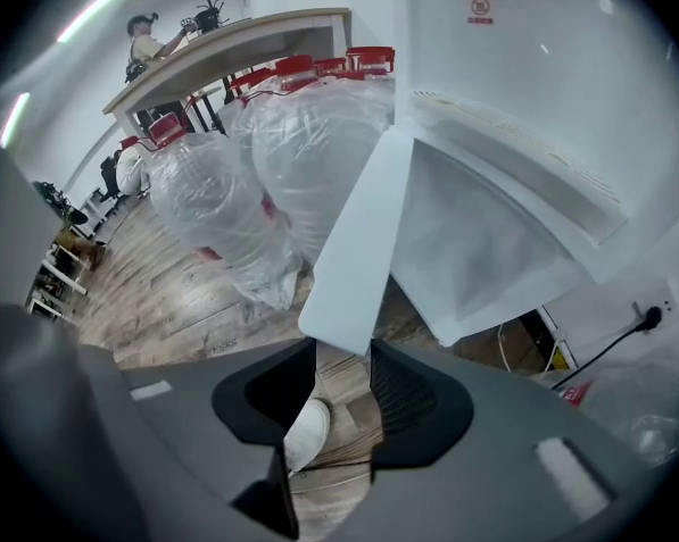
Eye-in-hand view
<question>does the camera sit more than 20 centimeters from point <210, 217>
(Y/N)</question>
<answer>Y</answer>
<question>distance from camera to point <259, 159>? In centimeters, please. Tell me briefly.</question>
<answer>The camera is separated from point <259, 159> by 26.0 centimeters.</answer>
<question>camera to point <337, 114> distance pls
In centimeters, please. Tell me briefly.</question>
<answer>Looking through the camera, point <337, 114> is about 20.4 centimeters away.</answer>
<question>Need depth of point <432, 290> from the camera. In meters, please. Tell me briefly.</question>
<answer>Point <432, 290> lies at roughly 0.330 meters from the camera.</answer>
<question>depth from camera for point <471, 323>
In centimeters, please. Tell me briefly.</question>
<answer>The estimated depth of point <471, 323> from the camera is 26.2 centimeters.</answer>
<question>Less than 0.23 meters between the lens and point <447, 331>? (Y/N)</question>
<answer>N</answer>
